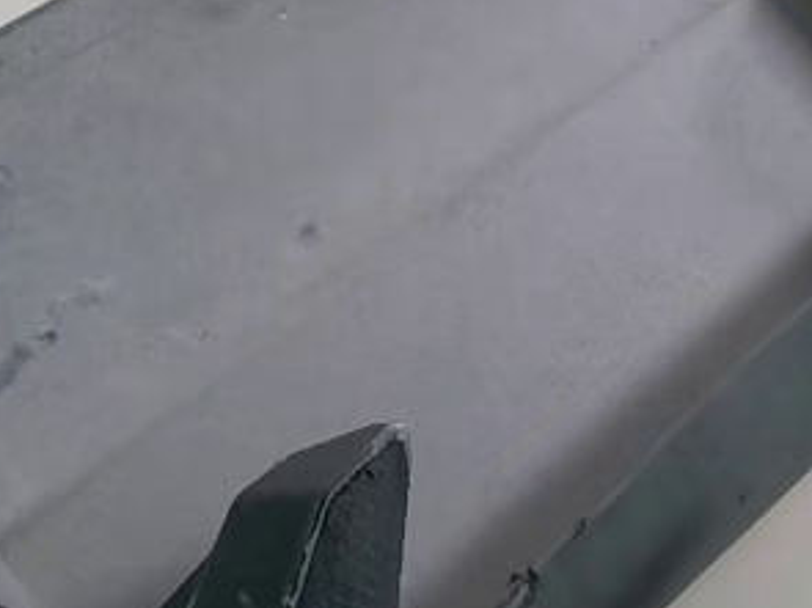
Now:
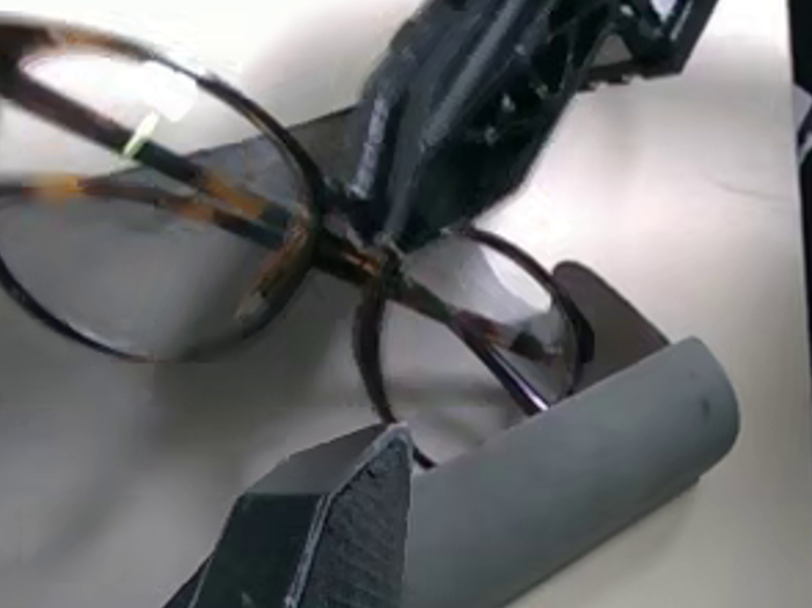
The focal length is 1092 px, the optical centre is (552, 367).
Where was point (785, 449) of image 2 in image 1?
out of view
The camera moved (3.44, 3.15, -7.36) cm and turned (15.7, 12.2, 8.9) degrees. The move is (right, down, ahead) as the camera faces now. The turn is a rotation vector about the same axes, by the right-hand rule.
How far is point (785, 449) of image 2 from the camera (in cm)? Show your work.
Same point in image 1: out of view, so can't triangulate
Depth by eye: about 24.9 cm
